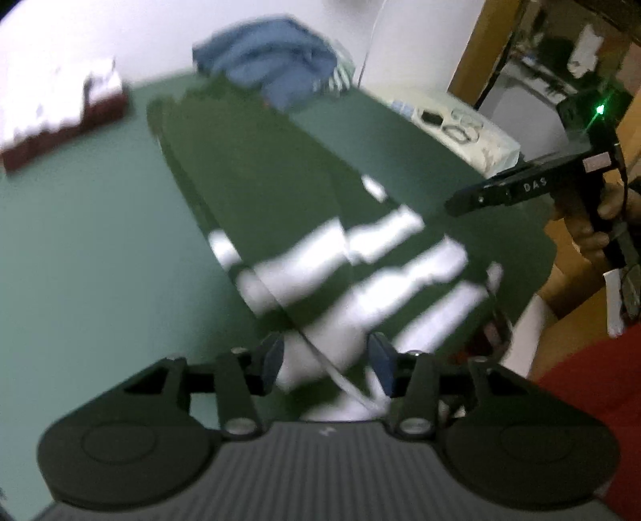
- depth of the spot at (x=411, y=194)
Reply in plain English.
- The estimated depth of the spot at (x=411, y=194) from the camera is 384 mm.
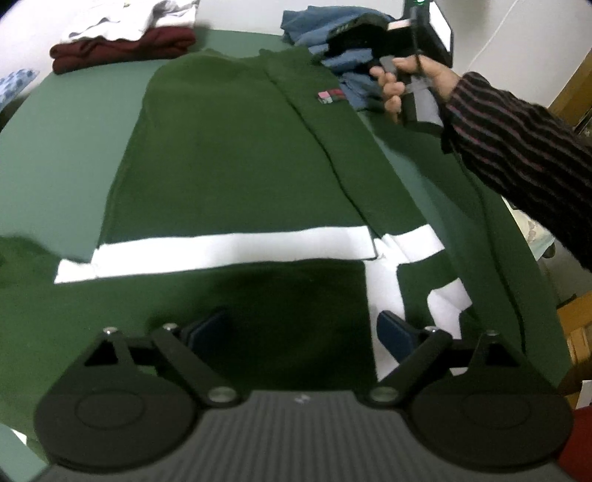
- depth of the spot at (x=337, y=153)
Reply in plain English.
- The estimated depth of the spot at (x=337, y=153) from the camera is 263 mm.
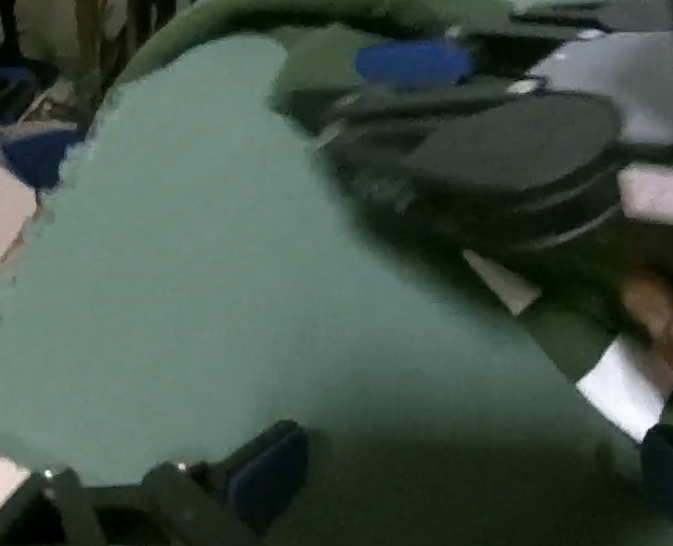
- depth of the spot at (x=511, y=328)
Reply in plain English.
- The estimated depth of the spot at (x=511, y=328) from the camera is 204 mm.
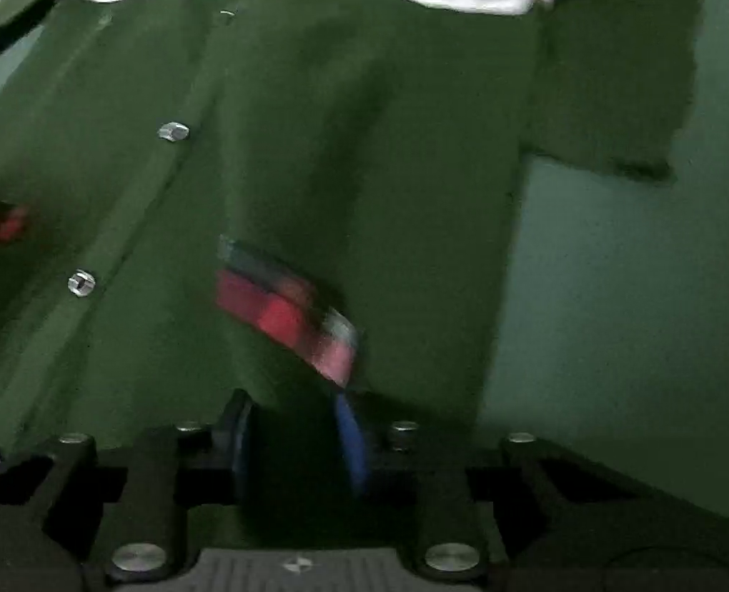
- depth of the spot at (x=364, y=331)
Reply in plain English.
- The estimated depth of the spot at (x=364, y=331) from the camera is 186 mm.
